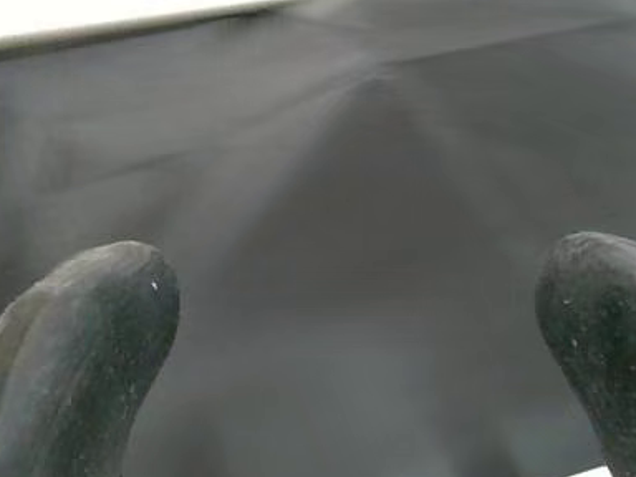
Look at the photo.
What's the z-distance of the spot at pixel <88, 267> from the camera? 83 mm
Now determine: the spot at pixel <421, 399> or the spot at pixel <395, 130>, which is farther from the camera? The spot at pixel <395, 130>
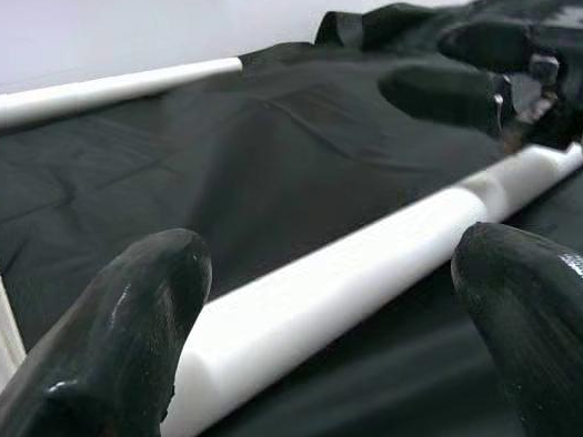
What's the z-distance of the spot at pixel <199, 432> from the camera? 143 mm
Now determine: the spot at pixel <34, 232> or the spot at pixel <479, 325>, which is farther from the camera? The spot at pixel <34, 232>
